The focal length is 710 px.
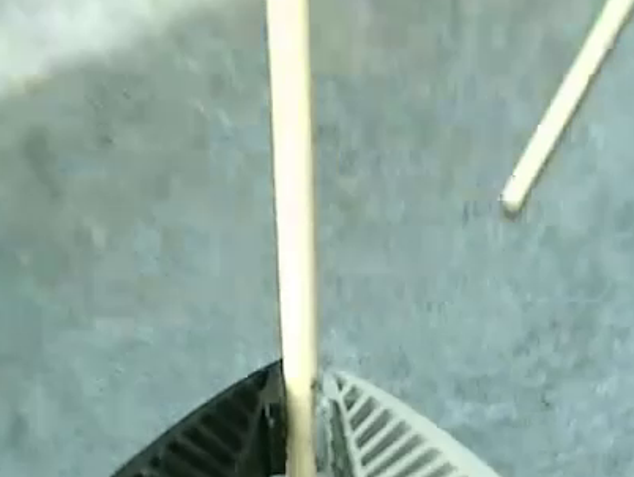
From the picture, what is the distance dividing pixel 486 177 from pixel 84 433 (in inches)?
6.11

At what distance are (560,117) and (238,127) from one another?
86 mm

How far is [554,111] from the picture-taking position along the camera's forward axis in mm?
180

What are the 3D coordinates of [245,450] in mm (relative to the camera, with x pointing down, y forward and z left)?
(33, 108, 11)

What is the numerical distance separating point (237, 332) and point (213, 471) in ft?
0.38

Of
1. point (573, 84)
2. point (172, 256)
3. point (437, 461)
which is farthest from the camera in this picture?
point (172, 256)

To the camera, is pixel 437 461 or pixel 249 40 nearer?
pixel 437 461

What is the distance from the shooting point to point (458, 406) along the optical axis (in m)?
0.20

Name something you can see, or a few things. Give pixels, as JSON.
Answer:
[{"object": "wooden chopstick", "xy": [292, 182]}]

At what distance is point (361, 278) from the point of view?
204 millimetres

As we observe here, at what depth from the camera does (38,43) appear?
0.21 metres

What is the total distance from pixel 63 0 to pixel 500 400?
6.54 inches

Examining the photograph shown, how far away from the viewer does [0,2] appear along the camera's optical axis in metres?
0.21

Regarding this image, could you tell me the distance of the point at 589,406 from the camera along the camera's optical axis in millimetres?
194

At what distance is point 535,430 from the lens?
199mm

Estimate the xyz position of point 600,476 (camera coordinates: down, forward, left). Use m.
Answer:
(0.067, 0.196, -0.080)

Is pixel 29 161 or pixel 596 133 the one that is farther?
pixel 29 161

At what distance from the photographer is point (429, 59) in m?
0.19
